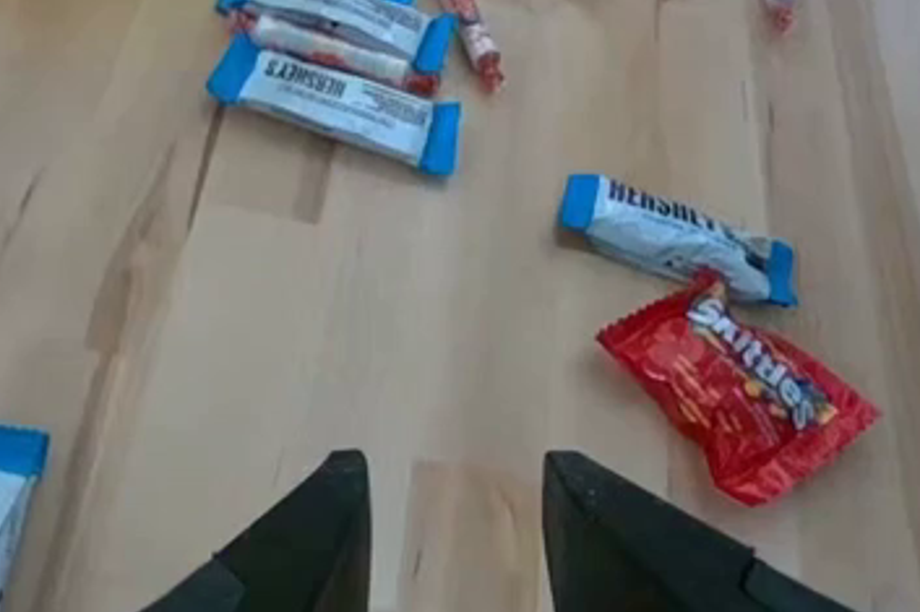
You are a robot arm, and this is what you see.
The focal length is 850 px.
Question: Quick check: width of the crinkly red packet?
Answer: about 7.5 centimetres

